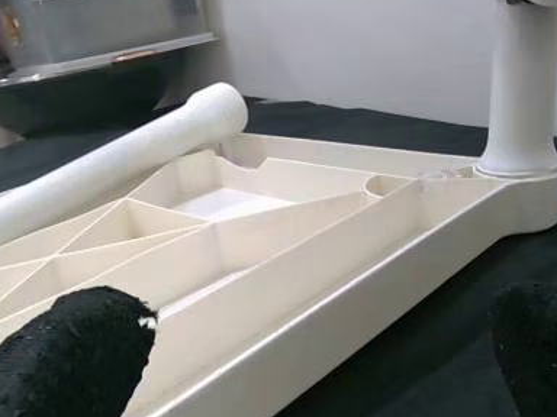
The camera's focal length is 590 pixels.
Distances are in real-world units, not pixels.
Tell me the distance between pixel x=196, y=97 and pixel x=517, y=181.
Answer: 27.7 cm
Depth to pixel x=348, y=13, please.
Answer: 68.6 cm
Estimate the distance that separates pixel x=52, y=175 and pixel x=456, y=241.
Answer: 28.4 cm
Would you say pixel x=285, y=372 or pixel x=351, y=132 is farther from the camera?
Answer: Pixel x=351, y=132
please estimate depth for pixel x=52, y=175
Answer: 42.6 cm
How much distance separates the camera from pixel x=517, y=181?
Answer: 33.9 cm
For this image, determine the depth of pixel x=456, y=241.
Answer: 30.4 cm
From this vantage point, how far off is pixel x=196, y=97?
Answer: 50.8 cm
